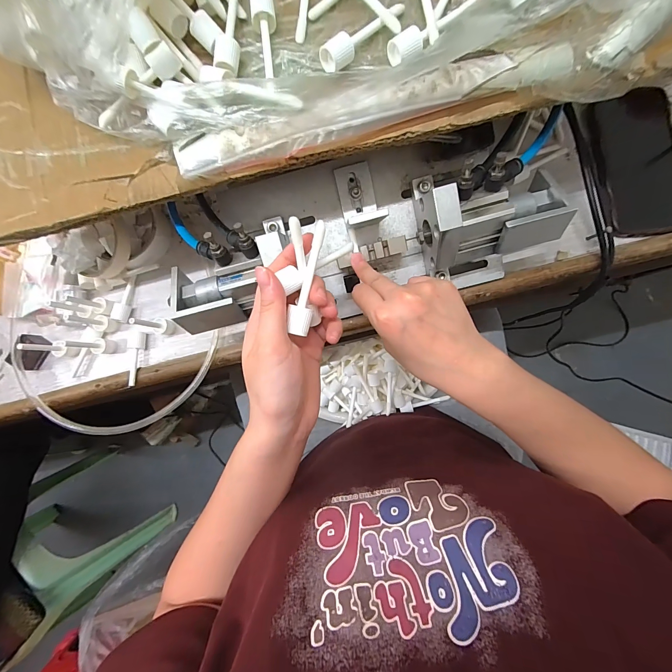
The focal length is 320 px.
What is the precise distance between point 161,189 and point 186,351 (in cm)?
18.8

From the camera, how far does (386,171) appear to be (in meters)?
0.32

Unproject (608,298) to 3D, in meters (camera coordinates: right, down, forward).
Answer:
(0.885, -0.123, 1.027)

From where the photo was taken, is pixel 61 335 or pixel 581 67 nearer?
pixel 581 67

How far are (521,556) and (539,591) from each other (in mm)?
16

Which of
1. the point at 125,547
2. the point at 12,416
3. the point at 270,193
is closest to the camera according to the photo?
the point at 270,193

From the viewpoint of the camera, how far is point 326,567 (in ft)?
0.63

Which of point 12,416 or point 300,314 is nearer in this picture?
point 300,314

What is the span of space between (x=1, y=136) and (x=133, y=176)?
13.0 cm

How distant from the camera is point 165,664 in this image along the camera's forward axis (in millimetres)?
193

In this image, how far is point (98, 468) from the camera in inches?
43.74

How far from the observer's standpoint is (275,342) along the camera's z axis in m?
0.20

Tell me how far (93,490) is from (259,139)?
4.484 feet

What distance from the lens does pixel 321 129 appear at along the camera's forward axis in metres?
0.23

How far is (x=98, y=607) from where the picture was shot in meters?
0.63

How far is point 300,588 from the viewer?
0.594 feet

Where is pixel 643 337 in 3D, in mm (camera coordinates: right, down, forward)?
(1130, 4, 1160)

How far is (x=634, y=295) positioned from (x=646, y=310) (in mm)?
75

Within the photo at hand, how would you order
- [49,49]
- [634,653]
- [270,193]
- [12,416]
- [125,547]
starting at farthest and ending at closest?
[125,547] → [12,416] → [270,193] → [49,49] → [634,653]

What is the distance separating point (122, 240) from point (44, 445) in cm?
65.9

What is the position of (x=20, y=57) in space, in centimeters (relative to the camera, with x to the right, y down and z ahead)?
(-24.1, -21.2, 24.1)

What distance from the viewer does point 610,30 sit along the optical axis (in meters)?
0.23

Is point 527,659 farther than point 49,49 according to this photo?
No
